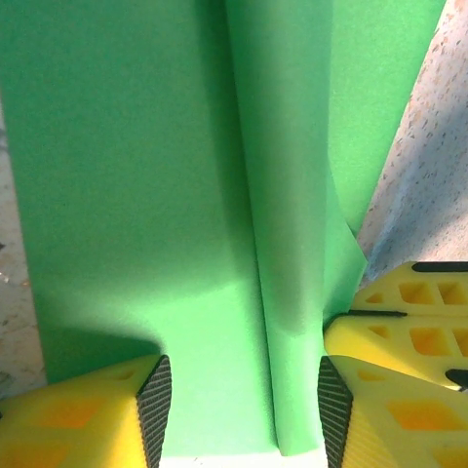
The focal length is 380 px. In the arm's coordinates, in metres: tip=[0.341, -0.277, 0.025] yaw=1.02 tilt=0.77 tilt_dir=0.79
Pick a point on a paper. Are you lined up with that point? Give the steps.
Paper: pixel (140, 175)
Spot straight below the gripper: (209, 340)
Gap right in the image ≈ -0.011 m
Gap up in the image ≈ 0.053 m
Image right, in the arm's axes = (cos(yaw), sin(yaw)) = (cos(1.02), sin(1.02)) = (0.523, 0.852)
Image up, in the arm's axes = (-sin(yaw), cos(yaw)) = (-0.852, 0.523)
Move = gap right × image right + gap up × image up = -0.011 × (0.523, 0.852) + 0.053 × (-0.852, 0.523) = (-0.051, 0.018) m
Goal = tip + move = (0.341, -0.277) + (-0.051, 0.018) = (0.290, -0.259) m
Length of the move = √((-0.051)² + 0.018²) = 0.054 m
Lined up (within 0.02 m)? 0.054 ≥ 0.02, so no
